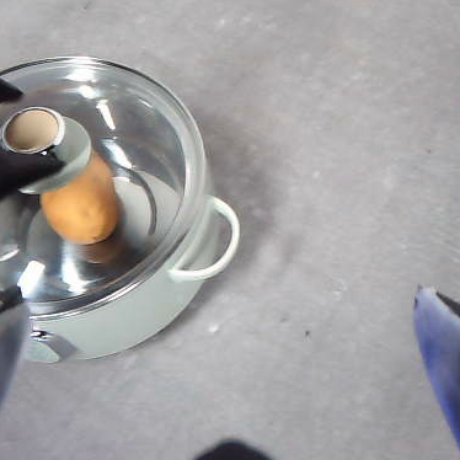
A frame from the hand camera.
<question>Poking the lid at (128, 134) so it moves away from the image's vertical centre line: right or left side?</question>
<answer>right</answer>
<question>If this photo were flipped upside down, would the potato at (80, 207) appear above the lid at (128, 134)?</question>
<answer>yes</answer>
